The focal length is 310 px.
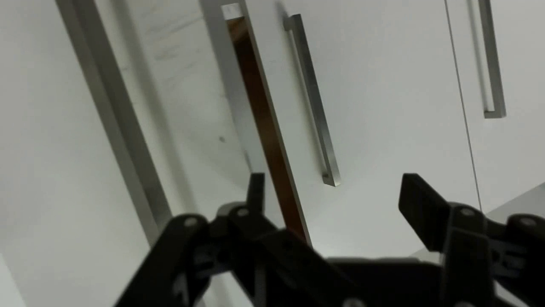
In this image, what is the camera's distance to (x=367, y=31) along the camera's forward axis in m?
0.460

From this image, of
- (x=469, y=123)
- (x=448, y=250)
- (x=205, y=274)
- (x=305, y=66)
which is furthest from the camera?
(x=469, y=123)

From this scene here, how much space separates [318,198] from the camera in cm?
45.3

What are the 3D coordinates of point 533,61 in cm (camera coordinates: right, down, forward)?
(48.3, -17.4, 58.3)

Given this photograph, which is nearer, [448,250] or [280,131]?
[448,250]

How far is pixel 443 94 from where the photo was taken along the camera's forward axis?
0.520 meters

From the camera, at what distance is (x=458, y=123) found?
1.756 feet

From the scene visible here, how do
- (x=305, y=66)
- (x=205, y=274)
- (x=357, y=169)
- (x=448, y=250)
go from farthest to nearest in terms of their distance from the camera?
(x=357, y=169)
(x=305, y=66)
(x=205, y=274)
(x=448, y=250)

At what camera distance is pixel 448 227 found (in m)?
0.105

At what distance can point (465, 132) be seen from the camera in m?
0.542

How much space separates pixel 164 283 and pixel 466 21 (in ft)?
2.017

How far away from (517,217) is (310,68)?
1.056 feet

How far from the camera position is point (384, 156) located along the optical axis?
48.7cm

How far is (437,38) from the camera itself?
0.507 m

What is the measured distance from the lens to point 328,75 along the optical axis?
0.447 metres

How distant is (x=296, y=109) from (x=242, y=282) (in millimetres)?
337

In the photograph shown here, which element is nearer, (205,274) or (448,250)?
(448,250)

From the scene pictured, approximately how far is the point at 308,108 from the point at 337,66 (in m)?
0.077

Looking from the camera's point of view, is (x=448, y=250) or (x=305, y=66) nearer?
(x=448, y=250)

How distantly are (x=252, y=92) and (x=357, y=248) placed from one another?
0.931 feet

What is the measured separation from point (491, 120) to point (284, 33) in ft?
1.356

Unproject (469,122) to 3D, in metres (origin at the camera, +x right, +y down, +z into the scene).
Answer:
(0.339, -0.056, 0.542)

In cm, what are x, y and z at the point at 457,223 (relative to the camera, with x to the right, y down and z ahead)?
(6.6, 2.5, 11.2)
